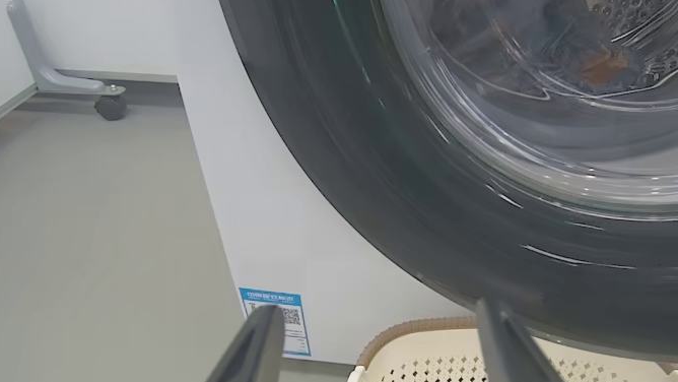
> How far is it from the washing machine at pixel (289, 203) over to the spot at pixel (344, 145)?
Close to 9.5 centimetres.
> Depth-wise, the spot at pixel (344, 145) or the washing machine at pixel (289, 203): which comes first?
Pretty sure it's the spot at pixel (344, 145).
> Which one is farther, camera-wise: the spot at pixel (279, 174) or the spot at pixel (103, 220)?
The spot at pixel (103, 220) is the more distant one.
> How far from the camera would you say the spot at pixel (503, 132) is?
It's roughly 38.1 centimetres from the lens.
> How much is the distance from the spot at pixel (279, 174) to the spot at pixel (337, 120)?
Around 8.6 centimetres, point to point.
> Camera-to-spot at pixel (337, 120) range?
Maybe 36.0 centimetres.
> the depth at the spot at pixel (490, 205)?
Its depth is about 37.8 centimetres.
